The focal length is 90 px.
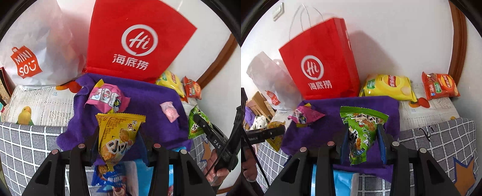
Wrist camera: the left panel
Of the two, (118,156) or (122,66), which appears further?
(122,66)

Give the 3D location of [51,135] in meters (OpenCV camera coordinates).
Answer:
(-0.146, 0.066, 0.153)

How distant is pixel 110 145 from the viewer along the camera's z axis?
3.16 inches

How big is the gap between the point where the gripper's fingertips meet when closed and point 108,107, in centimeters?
5.8

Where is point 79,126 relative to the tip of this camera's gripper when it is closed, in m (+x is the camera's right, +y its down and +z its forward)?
(-0.074, 0.007, 0.029)

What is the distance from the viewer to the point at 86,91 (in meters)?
0.195

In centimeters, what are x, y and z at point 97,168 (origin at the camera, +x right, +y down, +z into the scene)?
(-4.3, 13.0, 15.2)

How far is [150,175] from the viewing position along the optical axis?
12.3 cm

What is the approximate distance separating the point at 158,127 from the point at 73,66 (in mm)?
291

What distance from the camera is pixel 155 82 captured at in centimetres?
30.4

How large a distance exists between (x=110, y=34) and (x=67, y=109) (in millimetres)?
197

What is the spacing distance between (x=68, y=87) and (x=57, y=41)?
0.445ft

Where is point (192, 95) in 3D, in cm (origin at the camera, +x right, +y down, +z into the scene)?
(41.0, -5.0, 39.7)

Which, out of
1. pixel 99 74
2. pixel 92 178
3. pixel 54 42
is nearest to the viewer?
pixel 54 42

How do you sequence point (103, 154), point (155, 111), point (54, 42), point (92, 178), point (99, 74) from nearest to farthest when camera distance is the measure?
point (103, 154)
point (54, 42)
point (92, 178)
point (99, 74)
point (155, 111)

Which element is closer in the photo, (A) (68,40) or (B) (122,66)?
(A) (68,40)

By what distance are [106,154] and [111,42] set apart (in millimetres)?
206

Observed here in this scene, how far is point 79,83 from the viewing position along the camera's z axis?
20.5 centimetres

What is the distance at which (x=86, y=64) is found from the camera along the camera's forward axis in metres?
0.220

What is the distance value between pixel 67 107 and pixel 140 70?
0.220 meters

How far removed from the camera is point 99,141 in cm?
8.4

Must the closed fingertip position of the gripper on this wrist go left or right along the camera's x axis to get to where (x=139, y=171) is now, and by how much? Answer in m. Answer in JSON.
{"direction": "right", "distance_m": 0.036}

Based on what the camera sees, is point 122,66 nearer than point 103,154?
No

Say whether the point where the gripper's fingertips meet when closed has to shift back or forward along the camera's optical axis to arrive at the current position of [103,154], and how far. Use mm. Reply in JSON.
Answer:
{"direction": "back", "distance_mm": 54}

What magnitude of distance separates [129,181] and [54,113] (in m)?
0.229

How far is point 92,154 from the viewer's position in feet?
0.227

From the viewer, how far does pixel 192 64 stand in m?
0.352
